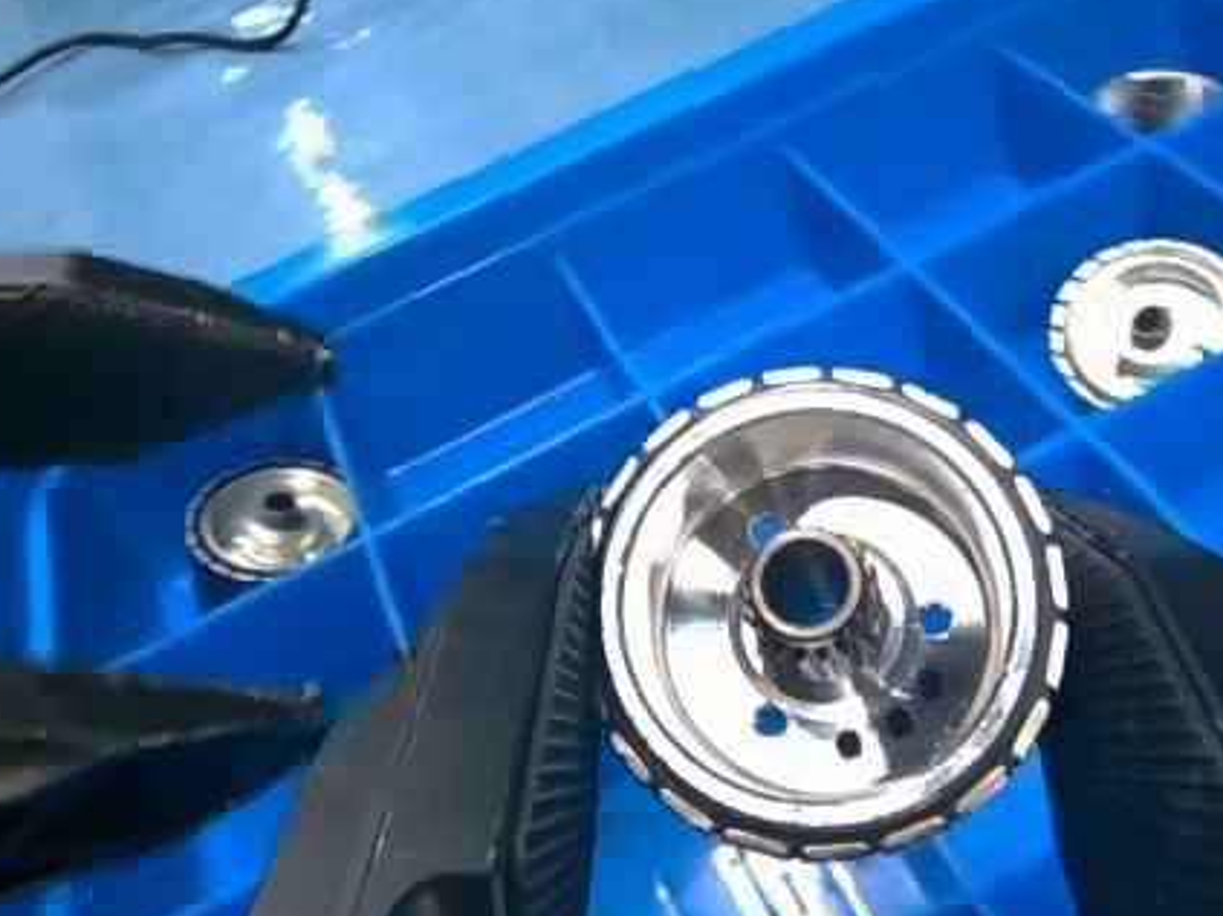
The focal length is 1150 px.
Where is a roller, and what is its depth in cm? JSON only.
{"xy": [822, 608], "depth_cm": 9.2}
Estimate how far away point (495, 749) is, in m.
0.068
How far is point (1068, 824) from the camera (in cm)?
8.9
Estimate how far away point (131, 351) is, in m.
0.124
